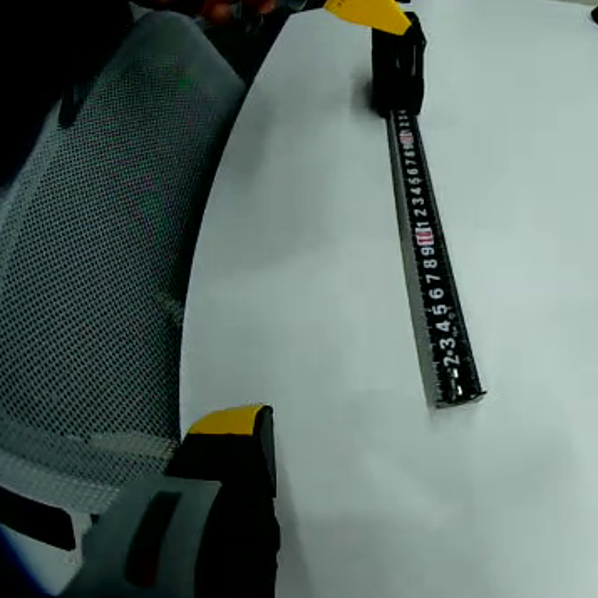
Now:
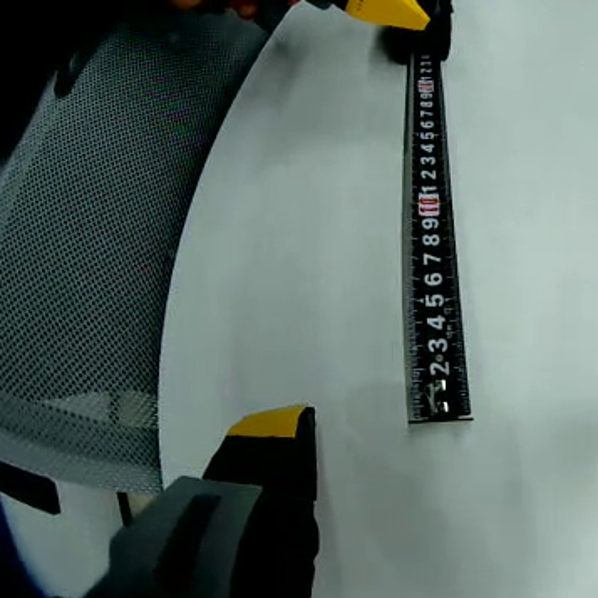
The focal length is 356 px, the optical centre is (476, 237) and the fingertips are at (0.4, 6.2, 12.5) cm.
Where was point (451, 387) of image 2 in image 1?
[463, 374]
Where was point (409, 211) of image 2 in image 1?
[409, 242]
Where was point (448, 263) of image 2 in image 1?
[446, 280]
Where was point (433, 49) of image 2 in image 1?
[407, 104]
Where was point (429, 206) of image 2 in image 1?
[425, 238]
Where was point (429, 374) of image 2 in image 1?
[443, 366]
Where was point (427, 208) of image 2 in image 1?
[424, 239]
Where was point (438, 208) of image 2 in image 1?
[432, 239]
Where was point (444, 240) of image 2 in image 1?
[441, 263]
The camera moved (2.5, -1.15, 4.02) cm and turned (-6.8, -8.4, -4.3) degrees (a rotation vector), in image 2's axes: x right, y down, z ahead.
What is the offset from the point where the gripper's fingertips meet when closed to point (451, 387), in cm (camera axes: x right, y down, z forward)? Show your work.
Same point in image 1: (463, 374)
Lens distortion: small
Corrected for the turn = (463, 374) rotated by (6.8, 8.4, 4.3) degrees = (507, 328)
Shift in y = 328 − 387 = -59 px
Pixels from centre = 328 − 237 = 91 px
Depth = (focal length × move down − pixels from centre × move ahead) / shift = (356 × (-1.15) − 91 × 4.02) / (-59) = (-409.4 − 365.82) / (-59) = -775.22 / (-59) = 13.1 cm
Right of the camera ≈ -1.0 cm
Down from the camera ≈ 5.9 cm
Offset = (right, down, depth) − fingertips = (-1.0, 5.9, 13.1) − (0.4, 6.2, 12.5) = (-1.4, -0.3, 0.6) cm
Would the fingertips close on that exact spot? maybe
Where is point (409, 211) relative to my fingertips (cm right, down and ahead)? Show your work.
Same point in image 1: (409, 242)
Lens distortion: small
Corrected for the turn = (409, 242) rotated by (6.8, 8.4, 4.3) degrees = (463, 197)
Shift in x = 463 − 409 = 54 px
Pixels from centre = 463 − 476 = -13 px
Depth = (focal length × move right − pixels from centre × move ahead) / shift = (356 × 2.5 − (-13) × 4.02) / 54 = (890 − (-52.26)) / 54 = 942.26 / 54 = 17.4 cm
Right of the camera = (x − centre x) × depth / focal length = (409 − 476) × 17.4 / 356 = -3.3 cm
Down from the camera = (y − centre y) × depth / focal length = (211 − 237) × 17.4 / 356 = -1.3 cm
Offset = (right, down, depth) − fingertips = (-3.3, -1.3, 17.4) − (0.4, 6.2, 12.5) = (-3.7, -7.5, 4.9) cm
Would the fingertips close on that exact spot? no
